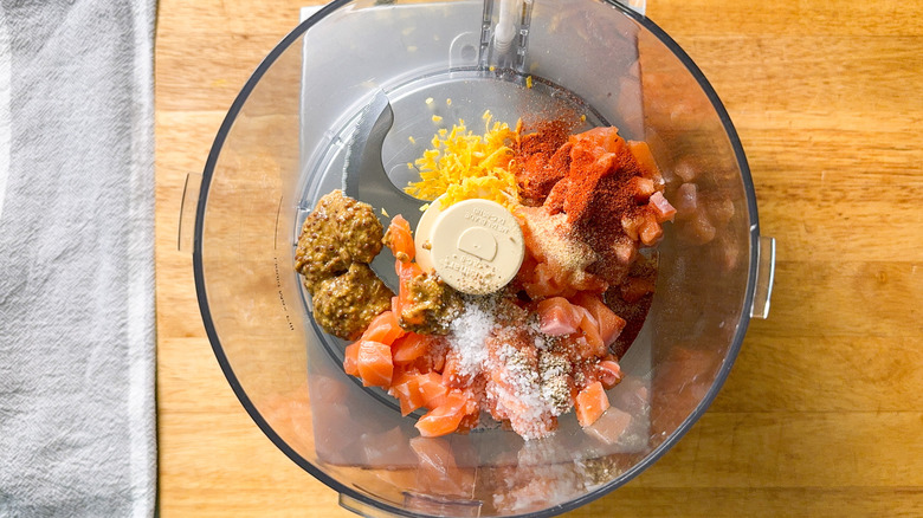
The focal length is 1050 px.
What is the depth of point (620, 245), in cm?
49.9
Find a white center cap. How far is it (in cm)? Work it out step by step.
Location: (475, 246)
Endpoints: (417, 227), (521, 260)
Span in the image = √((521 − 417)² + (260 − 227)²) = 109 px
Real span ≈ 5.0 cm
Depth = focal length × real span / span in the image = 1050 × 5.0 / 109 = 48.2 cm
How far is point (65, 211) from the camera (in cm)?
56.4
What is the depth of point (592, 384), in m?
0.495
